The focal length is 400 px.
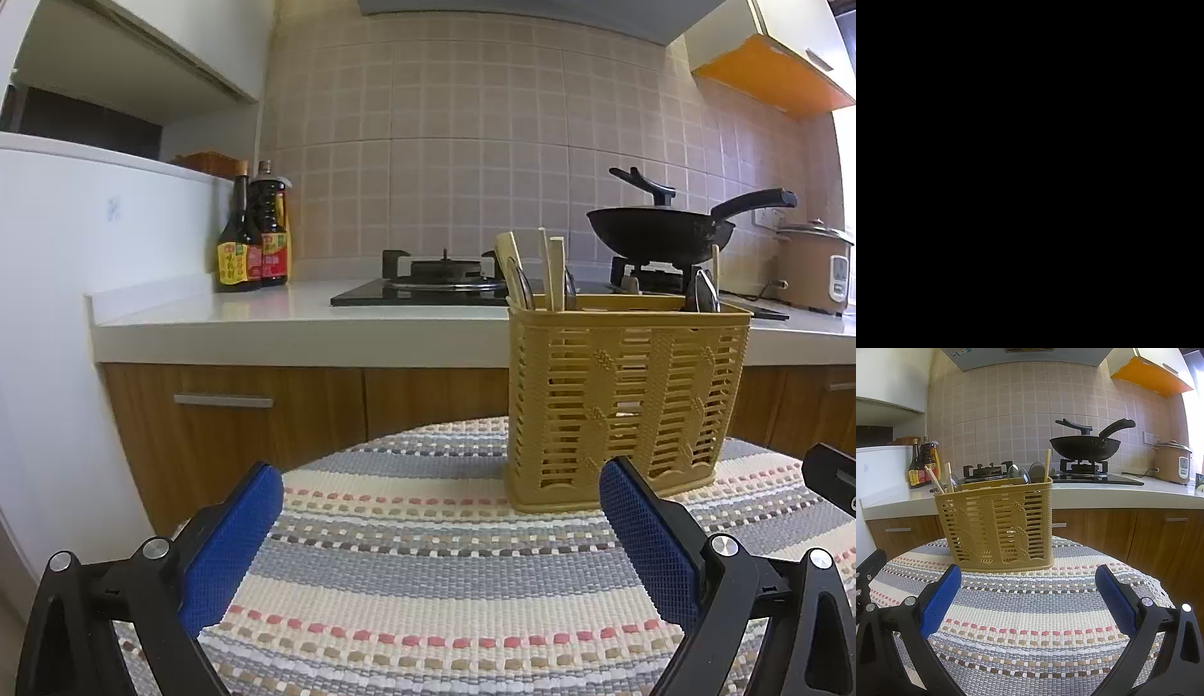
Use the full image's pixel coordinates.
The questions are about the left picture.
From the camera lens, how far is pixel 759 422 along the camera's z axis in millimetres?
423

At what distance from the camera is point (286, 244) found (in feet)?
2.760

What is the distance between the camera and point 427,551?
0.228m

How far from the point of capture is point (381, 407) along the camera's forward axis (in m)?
0.429

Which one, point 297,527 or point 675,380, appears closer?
point 675,380

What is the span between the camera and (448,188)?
90.8cm

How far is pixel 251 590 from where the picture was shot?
0.188 meters

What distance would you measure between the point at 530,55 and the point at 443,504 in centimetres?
106.4

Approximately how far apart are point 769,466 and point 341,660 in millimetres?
377

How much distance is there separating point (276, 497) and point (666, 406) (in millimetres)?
243

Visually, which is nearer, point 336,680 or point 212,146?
point 336,680

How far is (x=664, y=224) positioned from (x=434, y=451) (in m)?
0.533

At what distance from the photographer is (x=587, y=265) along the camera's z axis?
93.9 centimetres

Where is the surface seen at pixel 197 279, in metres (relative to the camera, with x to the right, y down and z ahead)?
(-0.456, -0.137, 0.681)

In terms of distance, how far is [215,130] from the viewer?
2.769 feet

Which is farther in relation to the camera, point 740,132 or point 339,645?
point 740,132

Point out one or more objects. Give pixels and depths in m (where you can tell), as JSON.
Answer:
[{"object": "black wok", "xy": [661, 232], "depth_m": 0.571}, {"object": "yellow slotted utensil basket", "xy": [626, 403], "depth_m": 0.233}, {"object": "gas hob", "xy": [436, 285]}, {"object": "white kitchen counter", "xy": [288, 320], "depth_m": 0.388}]

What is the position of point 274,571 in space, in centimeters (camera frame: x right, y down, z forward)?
(-9.7, 13.9, 20.7)
